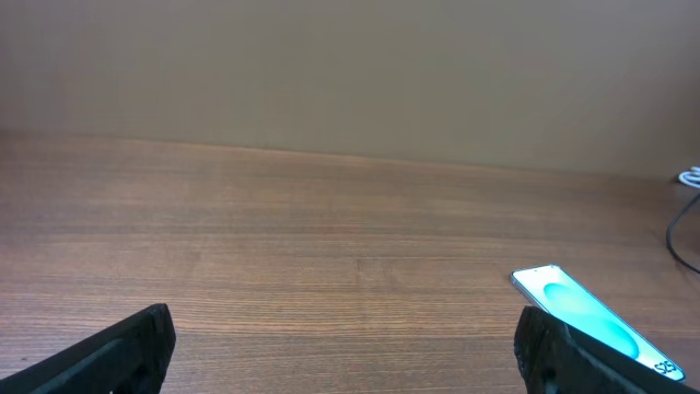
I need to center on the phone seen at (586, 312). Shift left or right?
Right
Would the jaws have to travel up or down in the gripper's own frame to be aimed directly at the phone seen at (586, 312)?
Down
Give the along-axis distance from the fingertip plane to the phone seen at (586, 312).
194 mm
